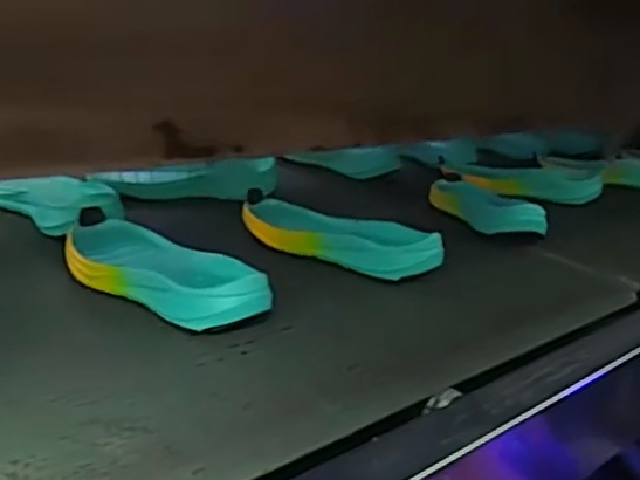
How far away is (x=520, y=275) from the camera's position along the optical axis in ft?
2.401

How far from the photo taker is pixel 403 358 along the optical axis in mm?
562

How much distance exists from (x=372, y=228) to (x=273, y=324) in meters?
0.184

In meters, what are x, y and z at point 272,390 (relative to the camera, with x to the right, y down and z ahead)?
(-0.031, 0.097, 0.502)

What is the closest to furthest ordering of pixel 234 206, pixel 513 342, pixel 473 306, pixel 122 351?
pixel 122 351
pixel 513 342
pixel 473 306
pixel 234 206

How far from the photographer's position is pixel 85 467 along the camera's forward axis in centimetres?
40.7

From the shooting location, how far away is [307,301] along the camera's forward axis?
653mm

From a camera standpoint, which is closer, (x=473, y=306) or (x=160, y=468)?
(x=160, y=468)

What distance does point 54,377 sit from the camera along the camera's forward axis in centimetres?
49.3

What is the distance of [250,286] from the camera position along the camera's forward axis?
1.883 feet

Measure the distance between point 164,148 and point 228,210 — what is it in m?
0.724

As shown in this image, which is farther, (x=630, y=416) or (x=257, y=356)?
(x=630, y=416)

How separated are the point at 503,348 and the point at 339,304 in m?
0.143

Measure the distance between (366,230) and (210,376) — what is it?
0.928ft

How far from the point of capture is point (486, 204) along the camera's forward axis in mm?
908

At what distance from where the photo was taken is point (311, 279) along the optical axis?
708 millimetres

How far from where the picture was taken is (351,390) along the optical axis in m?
0.513

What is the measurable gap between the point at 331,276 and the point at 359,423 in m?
0.251

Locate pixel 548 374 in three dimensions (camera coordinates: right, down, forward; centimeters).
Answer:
(16.0, 9.4, 53.9)

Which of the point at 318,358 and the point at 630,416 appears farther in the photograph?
the point at 630,416

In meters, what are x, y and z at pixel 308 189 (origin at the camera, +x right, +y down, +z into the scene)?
(-0.015, -0.068, 1.032)

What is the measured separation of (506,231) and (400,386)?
374mm

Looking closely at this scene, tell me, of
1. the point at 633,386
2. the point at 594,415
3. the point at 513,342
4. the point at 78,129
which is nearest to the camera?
the point at 78,129
